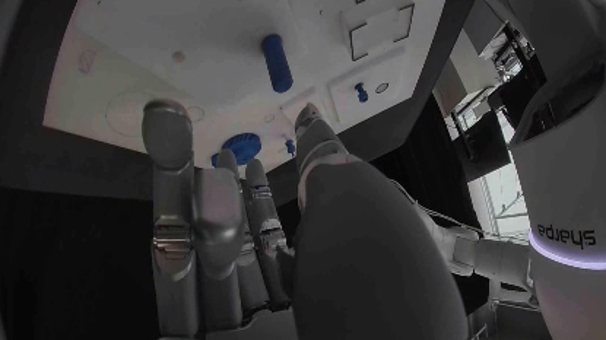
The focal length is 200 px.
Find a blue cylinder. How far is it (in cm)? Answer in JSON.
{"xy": [281, 76], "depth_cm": 13.3}
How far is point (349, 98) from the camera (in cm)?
27.9
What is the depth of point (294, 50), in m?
0.157
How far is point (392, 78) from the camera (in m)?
0.262
